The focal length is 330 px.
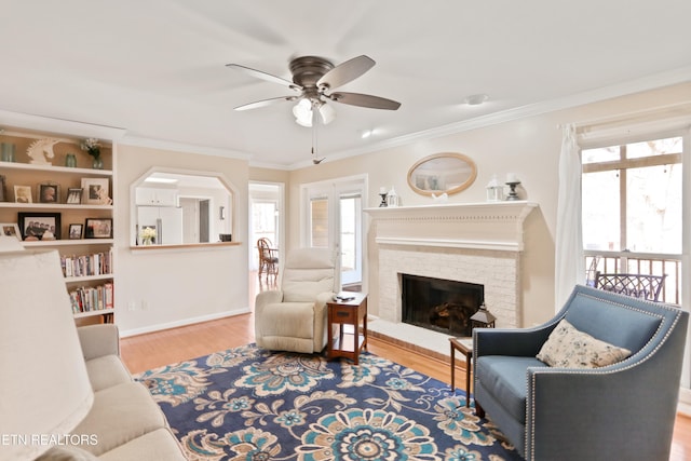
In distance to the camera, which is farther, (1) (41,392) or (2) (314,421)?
(2) (314,421)

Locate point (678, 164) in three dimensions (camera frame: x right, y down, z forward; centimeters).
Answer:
(253, -50, 254)

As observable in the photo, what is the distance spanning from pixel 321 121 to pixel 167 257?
270 centimetres

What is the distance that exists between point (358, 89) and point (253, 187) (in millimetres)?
6312

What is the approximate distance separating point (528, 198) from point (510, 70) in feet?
4.19

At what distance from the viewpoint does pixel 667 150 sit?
2582mm

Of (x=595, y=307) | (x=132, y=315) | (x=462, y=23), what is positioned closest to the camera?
(x=462, y=23)

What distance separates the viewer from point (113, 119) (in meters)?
3.35

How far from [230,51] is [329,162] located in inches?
127

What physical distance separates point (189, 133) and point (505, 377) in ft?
12.9

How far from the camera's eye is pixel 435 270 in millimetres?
3859

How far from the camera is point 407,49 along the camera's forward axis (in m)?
2.04

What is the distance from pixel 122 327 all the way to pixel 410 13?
4.40m

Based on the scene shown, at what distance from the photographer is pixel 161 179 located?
6449mm

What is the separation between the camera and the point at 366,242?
15.4 ft

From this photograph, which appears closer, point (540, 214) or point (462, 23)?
point (462, 23)

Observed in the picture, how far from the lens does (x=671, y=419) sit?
1.71 meters

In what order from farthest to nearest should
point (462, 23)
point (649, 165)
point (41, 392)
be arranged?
point (649, 165) > point (462, 23) > point (41, 392)

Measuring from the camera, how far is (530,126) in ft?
10.2

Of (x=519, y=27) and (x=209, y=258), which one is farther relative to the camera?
(x=209, y=258)

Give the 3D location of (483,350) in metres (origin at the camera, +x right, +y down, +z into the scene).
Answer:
(0.94, 0.82, 2.28)

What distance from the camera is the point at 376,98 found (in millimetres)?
2178

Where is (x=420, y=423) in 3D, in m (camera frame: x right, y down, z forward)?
(0.51, 1.31, 2.27)
